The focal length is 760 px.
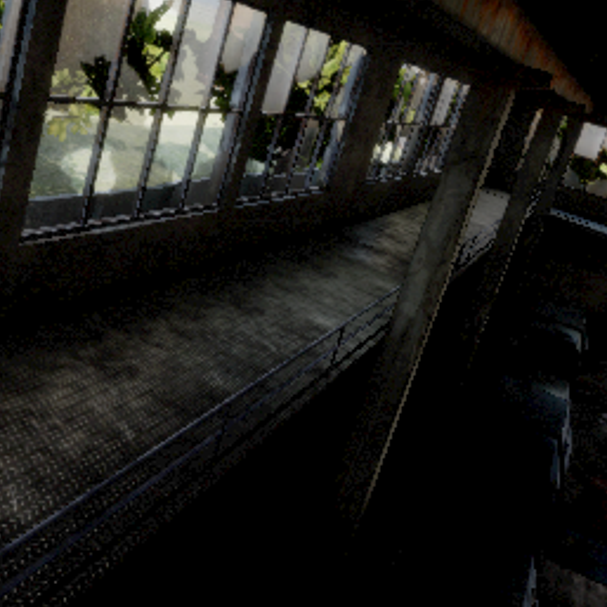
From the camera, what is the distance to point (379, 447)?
10.2 m

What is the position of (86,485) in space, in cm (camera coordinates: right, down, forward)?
(-152, 125, 537)

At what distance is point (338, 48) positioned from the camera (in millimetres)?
28126

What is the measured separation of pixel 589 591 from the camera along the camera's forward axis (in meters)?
13.4

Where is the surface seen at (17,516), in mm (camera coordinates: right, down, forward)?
(-1816, 1334, 4887)

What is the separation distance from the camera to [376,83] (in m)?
13.8

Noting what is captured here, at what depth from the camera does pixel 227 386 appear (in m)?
7.40

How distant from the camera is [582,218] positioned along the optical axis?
29.4 meters

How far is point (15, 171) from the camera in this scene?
6196 mm

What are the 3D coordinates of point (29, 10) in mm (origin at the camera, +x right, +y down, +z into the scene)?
(-2129, -2280, 5687)

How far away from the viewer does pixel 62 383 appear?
6531 mm

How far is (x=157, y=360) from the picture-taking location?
24.5 ft
